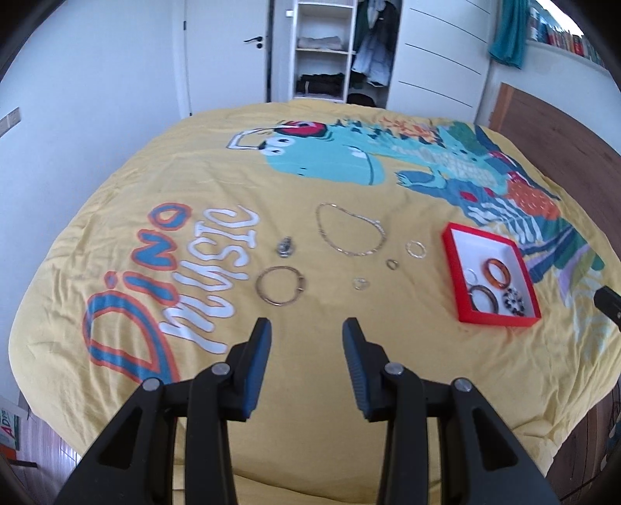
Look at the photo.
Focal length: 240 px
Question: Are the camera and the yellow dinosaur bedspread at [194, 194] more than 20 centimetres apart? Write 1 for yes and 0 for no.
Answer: 1

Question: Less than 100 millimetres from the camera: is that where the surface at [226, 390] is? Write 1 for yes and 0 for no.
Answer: 1

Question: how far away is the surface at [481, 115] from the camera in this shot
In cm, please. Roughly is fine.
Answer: 119

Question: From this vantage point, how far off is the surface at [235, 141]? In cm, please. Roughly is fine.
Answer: 68

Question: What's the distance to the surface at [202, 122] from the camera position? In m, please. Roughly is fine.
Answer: 0.88

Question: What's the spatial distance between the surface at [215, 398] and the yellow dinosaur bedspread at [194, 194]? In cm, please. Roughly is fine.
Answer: 51

